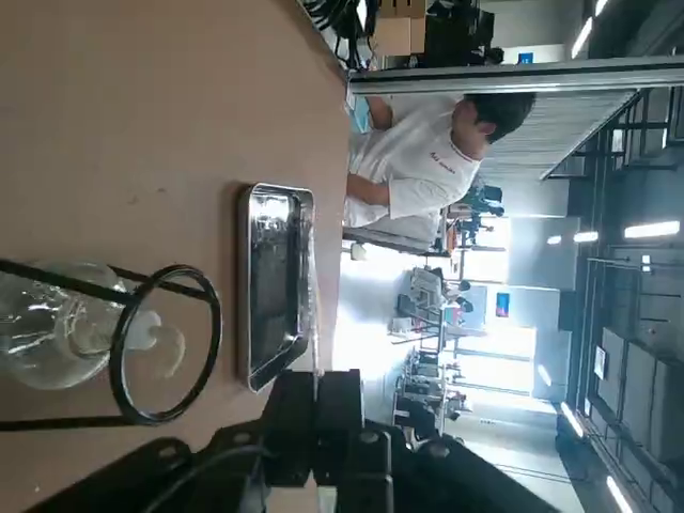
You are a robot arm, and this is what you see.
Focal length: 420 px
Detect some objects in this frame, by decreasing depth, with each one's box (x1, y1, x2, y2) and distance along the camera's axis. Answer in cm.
1. cardboard box: [373, 17, 425, 57], 252.6 cm
2. metal tray: [238, 184, 313, 392], 58.8 cm

